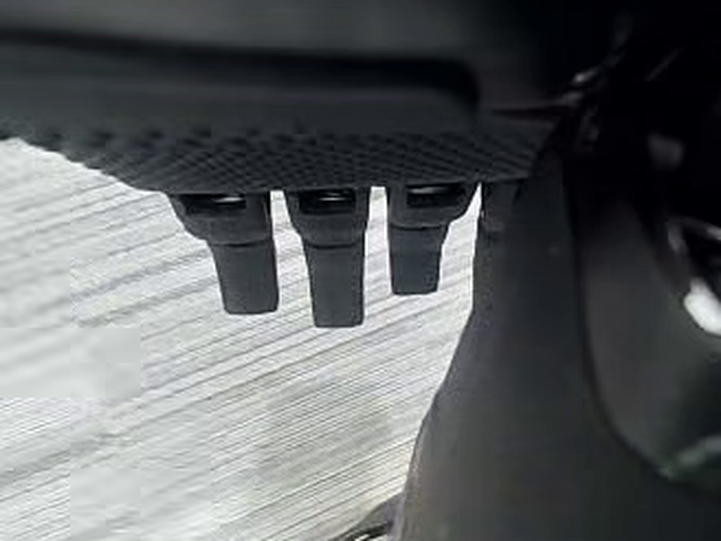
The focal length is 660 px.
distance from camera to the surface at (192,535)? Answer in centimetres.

Approximately 54.0 centimetres

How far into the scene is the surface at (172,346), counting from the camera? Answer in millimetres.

Approximately 573 millimetres

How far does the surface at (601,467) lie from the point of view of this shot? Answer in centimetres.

Approximately 6.5 centimetres

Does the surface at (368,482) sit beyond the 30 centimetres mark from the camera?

Yes

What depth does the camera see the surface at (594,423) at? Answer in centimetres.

Approximately 6.4 centimetres

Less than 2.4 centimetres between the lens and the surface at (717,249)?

No

